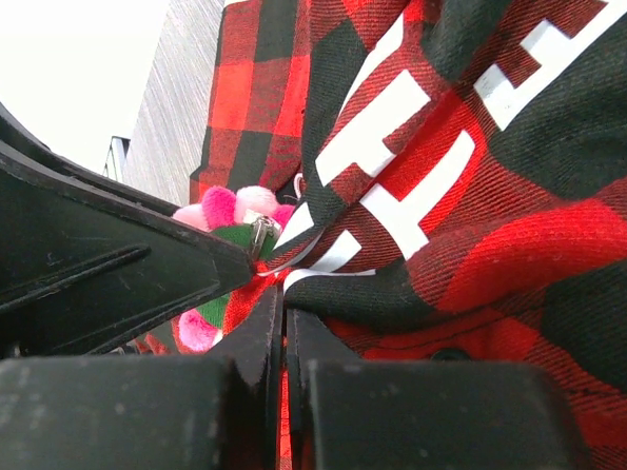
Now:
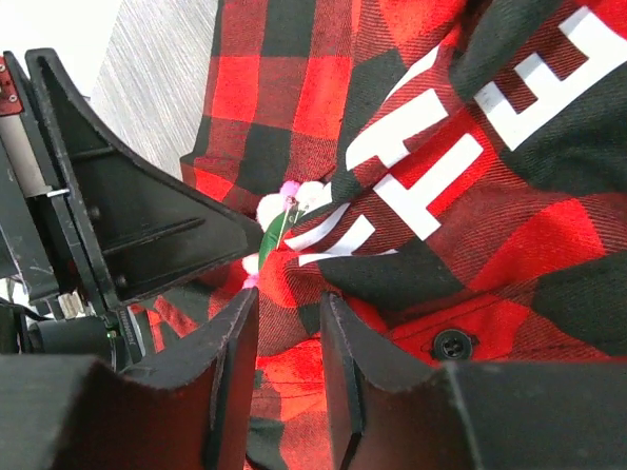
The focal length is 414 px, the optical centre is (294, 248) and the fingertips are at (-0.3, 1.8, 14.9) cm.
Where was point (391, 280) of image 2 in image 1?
[371, 300]
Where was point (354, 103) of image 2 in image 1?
[315, 91]
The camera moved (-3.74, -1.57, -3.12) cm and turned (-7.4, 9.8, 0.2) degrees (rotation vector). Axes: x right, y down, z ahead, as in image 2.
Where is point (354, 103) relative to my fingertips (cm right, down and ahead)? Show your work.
In image 1: (315, 91)
Lens distortion: small
With the camera's turn undone = (315, 91) rotated by (7.4, -9.8, -0.2) degrees = (242, 25)
Shift in x = 242 − 354 = -112 px
Pixels from centre = 242 − 294 = -52 px
Depth = (focal length × move right − pixels from centre × move ahead) ÷ shift = (414 × (-3.74) − (-52) × (-3.12)) ÷ (-112) = (-1548.36 − 162.24) ÷ (-112) = -1710.6 ÷ (-112) = 15.3 cm
Right of the camera = (x − centre x) × depth ÷ focal length = (354 − 294) × 15.3 ÷ 414 = 2.2 cm
Down from the camera = (y − centre y) × depth ÷ focal length = (103 − 248) × 15.3 ÷ 414 = -5.4 cm
Offset = (right, down, depth) − fingertips = (2.2, -5.4, 15.3) − (-0.3, 1.8, 14.9) = (2.5, -7.2, 0.4) cm
Between the fingers? no
